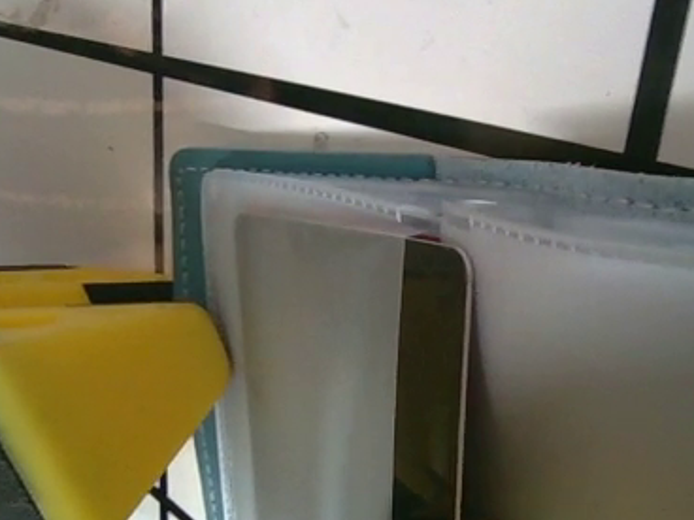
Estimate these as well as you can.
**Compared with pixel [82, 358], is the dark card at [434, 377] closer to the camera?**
Yes

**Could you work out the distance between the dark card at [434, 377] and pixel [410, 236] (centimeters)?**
1.7 centimeters

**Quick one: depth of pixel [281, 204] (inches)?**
4.3 inches

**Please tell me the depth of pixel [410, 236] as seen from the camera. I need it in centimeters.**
8.8 centimeters

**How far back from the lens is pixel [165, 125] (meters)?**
0.149 meters

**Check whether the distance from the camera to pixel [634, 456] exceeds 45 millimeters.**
Yes

